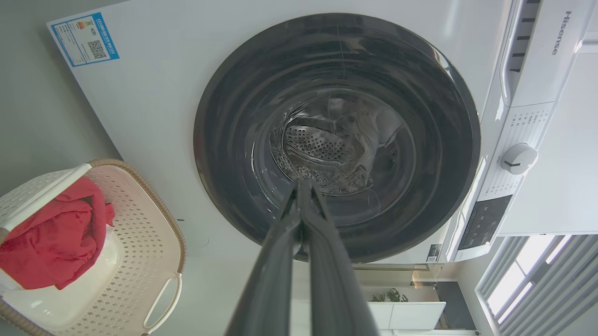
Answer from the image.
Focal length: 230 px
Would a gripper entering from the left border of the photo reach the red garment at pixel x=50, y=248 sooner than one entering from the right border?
Yes.
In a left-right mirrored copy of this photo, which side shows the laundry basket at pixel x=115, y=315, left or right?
Right.
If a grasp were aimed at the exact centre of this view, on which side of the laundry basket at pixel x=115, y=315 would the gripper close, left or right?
Right.
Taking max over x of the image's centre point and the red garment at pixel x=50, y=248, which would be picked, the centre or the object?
The centre.
